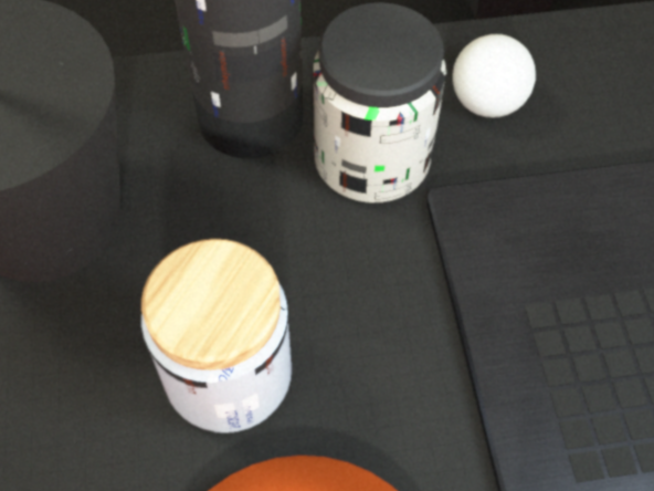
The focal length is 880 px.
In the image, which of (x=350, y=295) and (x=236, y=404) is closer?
(x=236, y=404)

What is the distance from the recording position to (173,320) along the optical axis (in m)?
0.440

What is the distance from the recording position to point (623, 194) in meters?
0.590

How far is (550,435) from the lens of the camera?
1.653ft

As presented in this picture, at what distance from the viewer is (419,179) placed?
59.5cm

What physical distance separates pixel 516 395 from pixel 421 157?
0.533ft

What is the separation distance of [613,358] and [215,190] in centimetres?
28.0

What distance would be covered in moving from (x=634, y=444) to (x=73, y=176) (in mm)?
347

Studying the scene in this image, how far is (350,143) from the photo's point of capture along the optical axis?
54.4cm

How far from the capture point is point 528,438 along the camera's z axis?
50.3 cm

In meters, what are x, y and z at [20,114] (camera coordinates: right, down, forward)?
(-0.165, -0.070, 0.473)

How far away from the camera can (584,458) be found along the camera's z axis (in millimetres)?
496

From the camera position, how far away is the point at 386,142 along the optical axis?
1.763ft

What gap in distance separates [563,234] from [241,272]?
0.761ft

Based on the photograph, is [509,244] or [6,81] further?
[509,244]

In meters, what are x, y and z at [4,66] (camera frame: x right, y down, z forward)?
(-0.180, -0.100, 0.491)

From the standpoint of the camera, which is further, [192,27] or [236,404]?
[192,27]
